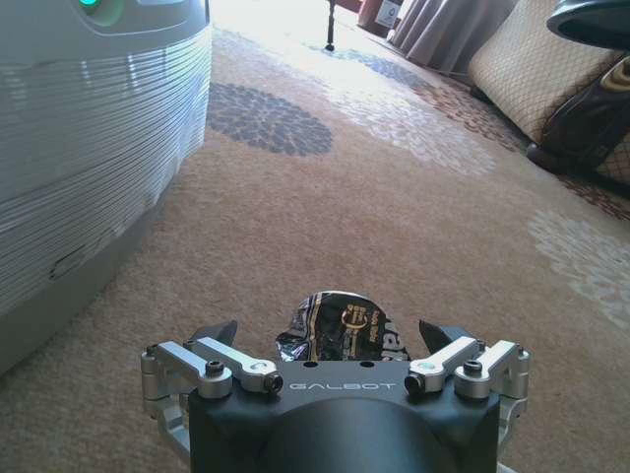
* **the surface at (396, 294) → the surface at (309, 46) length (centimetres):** 109.3
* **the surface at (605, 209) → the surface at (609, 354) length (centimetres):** 69.8
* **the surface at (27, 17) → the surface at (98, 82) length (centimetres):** 3.6
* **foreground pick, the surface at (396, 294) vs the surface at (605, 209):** surface at (396, 294)
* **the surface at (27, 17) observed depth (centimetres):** 12.1
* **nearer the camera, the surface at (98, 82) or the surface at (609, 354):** surface at (98, 82)
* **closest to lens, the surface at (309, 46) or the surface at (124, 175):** surface at (124, 175)
